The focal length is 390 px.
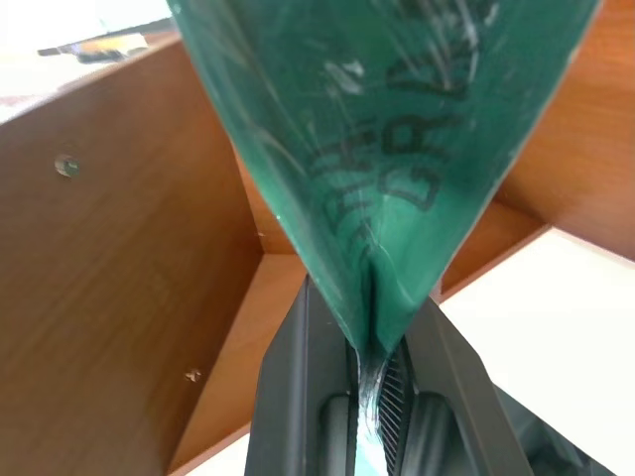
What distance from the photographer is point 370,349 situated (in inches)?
2.69

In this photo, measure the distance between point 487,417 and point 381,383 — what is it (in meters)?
0.019

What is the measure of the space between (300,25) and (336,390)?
0.172 feet

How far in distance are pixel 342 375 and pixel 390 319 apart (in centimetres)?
1.2

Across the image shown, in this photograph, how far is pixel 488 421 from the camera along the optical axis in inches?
2.34

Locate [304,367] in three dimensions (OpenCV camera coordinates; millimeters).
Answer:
(-2, 21, 63)

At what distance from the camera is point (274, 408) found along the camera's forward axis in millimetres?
60

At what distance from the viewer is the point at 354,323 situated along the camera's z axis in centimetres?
6.5

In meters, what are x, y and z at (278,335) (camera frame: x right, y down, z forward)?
(-0.007, 0.017, 0.071)

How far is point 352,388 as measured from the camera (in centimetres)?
6.2

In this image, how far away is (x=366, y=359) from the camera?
0.228 ft

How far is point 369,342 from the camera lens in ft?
0.223

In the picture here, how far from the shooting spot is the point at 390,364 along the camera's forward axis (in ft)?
0.226

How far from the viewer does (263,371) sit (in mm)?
65

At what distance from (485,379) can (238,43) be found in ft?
0.210

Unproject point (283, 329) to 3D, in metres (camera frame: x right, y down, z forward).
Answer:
(-0.006, 0.017, 0.072)

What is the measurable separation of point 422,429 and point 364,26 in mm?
61
